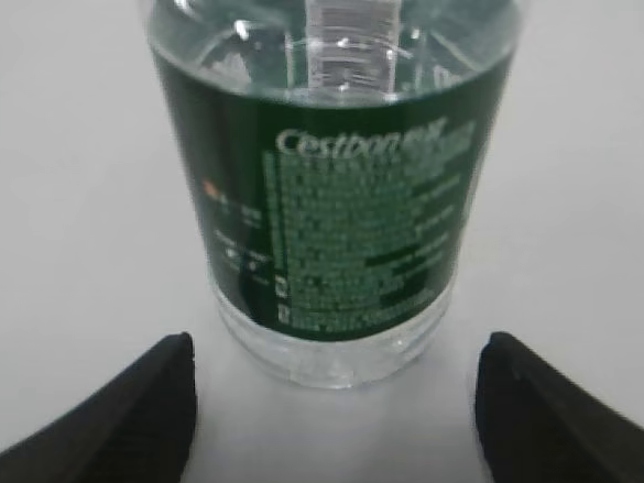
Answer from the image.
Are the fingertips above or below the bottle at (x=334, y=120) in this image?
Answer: Below
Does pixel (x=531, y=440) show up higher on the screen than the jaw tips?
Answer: No
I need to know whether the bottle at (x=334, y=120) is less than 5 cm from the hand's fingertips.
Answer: No
